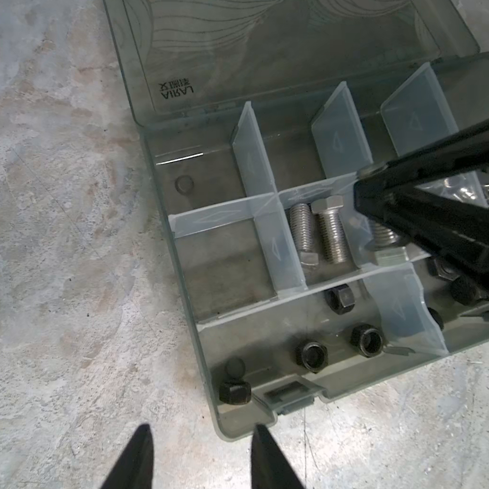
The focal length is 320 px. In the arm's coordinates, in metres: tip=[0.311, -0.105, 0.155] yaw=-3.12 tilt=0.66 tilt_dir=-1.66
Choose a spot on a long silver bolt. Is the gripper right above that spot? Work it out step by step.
Long silver bolt: pixel (327, 206)
Going straight down, the gripper lands at: (181, 370)
Gap right in the picture ≈ 0.117 m
Gap up in the picture ≈ 0.118 m
Picture right, in the arm's axes = (cos(yaw), sin(yaw)) = (cos(-3.12), sin(-3.12)) = (-1.000, -0.022)
Picture up, in the arm's axes = (-sin(yaw), cos(yaw)) = (0.022, -1.000)
Move = gap right × picture right + gap up × picture up = 0.117 × (-1.000, -0.022) + 0.118 × (0.022, -1.000) = (-0.114, -0.121) m
Goal = tip + move = (0.311, -0.105) + (-0.114, -0.121) = (0.197, -0.226) m
Length of the move = √((-0.114)² + (-0.121)²) = 0.166 m
Lined up (within 0.02 m)? 0.166 ≥ 0.02, so no
